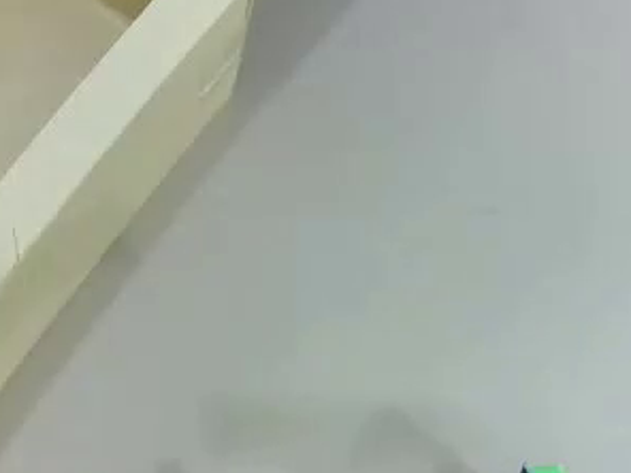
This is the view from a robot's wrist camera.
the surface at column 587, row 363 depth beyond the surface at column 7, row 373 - 1.7 inches
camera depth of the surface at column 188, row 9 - 7.4 inches
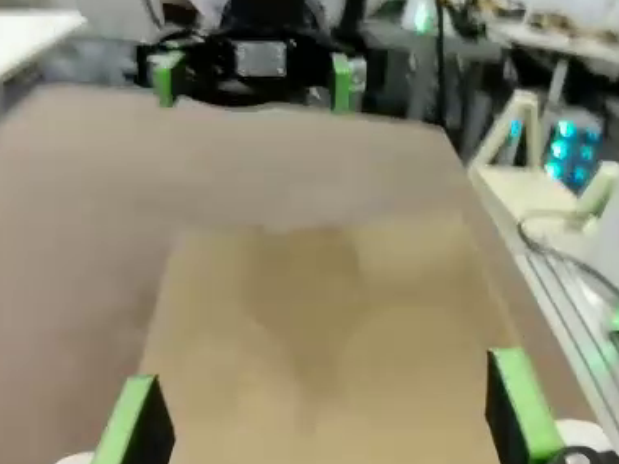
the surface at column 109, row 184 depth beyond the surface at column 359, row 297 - 9.8 inches
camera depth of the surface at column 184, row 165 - 25.1 inches
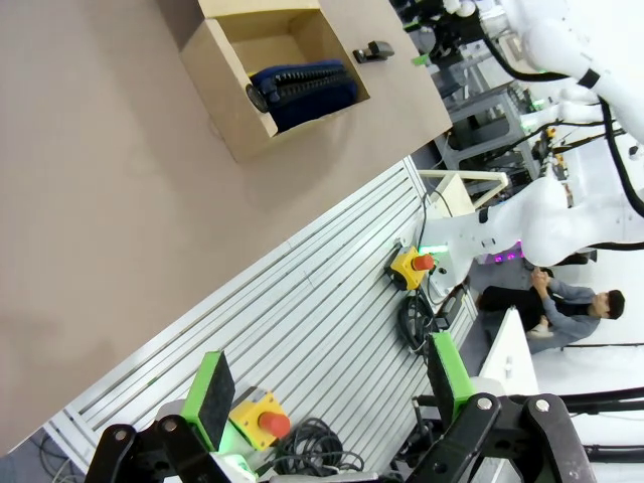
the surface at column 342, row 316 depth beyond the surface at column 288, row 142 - 8.2 inches
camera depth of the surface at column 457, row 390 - 4.0 inches
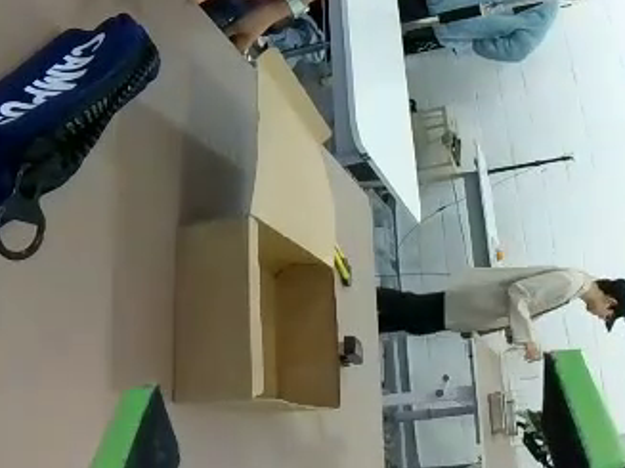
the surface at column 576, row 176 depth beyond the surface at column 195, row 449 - 142.7 inches
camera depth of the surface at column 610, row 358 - 153.6 inches
